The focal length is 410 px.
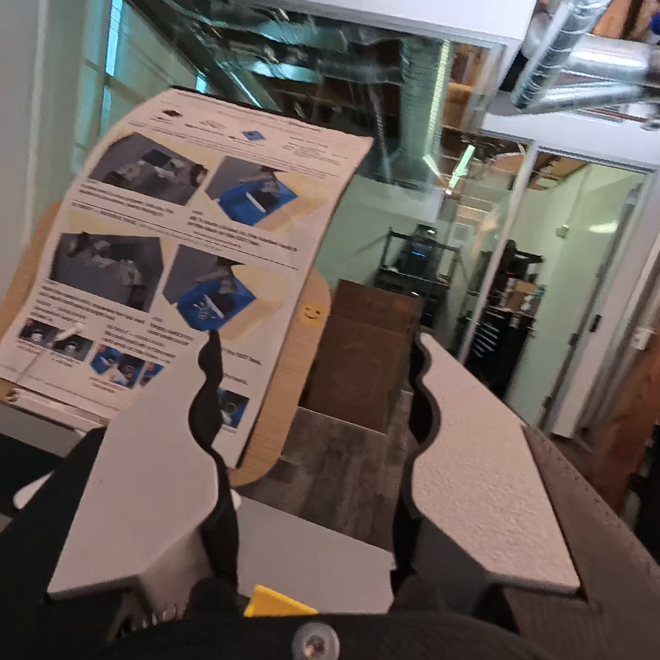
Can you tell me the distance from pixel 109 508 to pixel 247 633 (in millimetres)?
36

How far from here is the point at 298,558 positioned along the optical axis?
46.8 centimetres

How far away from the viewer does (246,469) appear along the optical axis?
374 millimetres

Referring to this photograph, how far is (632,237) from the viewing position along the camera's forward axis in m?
3.54

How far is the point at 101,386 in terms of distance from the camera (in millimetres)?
398

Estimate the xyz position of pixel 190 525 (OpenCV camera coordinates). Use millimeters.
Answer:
(-24, 34, 66)

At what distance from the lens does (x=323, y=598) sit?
42.0 cm

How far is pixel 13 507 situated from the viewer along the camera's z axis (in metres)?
0.43

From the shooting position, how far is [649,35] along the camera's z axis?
297.6cm

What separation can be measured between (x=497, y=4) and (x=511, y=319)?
10.365ft

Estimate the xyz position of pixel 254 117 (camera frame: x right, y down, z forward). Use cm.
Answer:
(-9.7, -25.9, 53.2)

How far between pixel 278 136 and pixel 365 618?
531mm

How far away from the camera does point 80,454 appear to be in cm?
8.1

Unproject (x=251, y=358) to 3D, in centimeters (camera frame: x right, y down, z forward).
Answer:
(-7.9, 3.1, 39.8)

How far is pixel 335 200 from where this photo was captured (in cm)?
43.8
